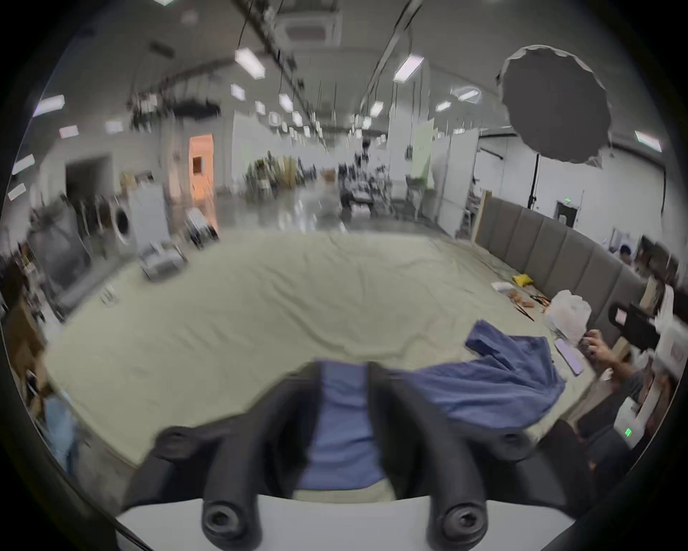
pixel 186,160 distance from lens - 474cm
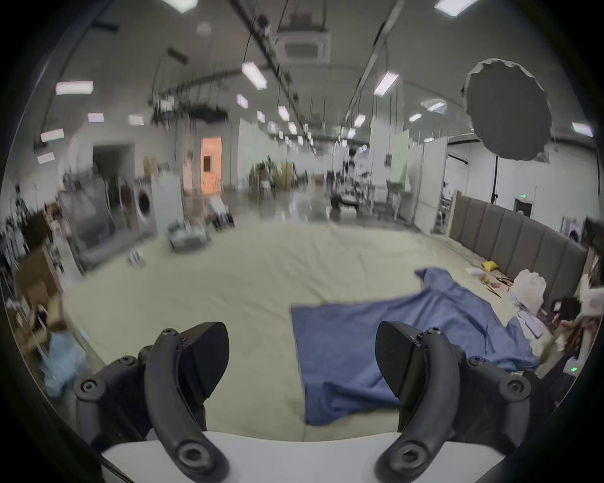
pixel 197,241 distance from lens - 70cm
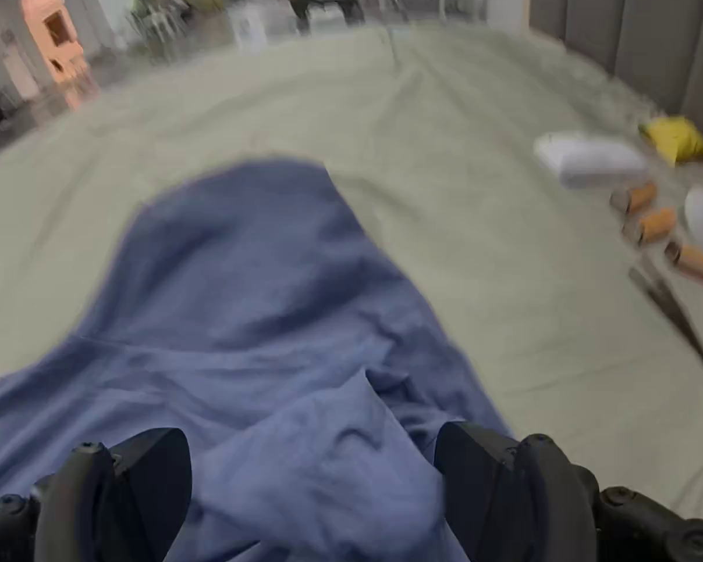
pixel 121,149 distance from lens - 36cm
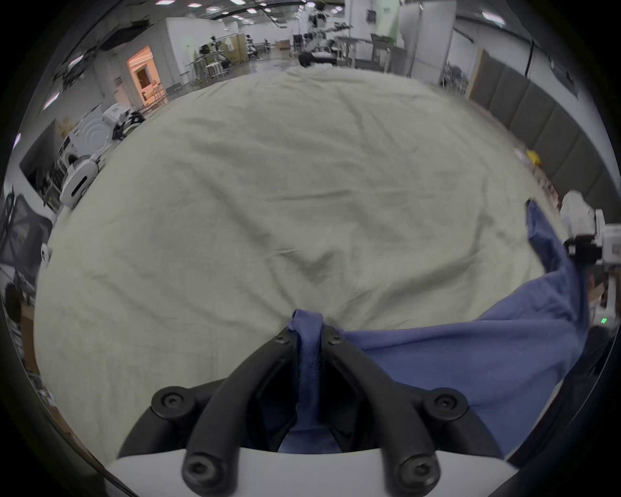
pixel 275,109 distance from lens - 24cm
